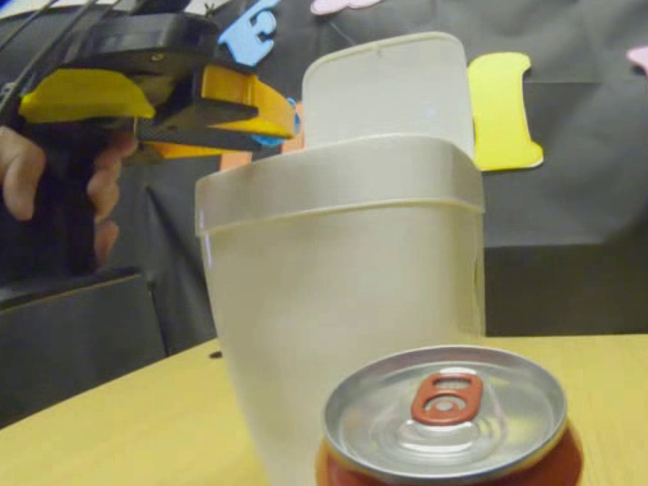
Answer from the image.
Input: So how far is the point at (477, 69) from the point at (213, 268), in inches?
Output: 28.7 inches
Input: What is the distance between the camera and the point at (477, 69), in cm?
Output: 75.0 centimeters
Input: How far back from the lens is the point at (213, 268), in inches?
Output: 11.9 inches
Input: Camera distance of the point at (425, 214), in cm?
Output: 23.7 centimeters
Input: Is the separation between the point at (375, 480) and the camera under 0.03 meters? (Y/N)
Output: N
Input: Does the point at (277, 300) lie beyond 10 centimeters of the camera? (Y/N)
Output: Y
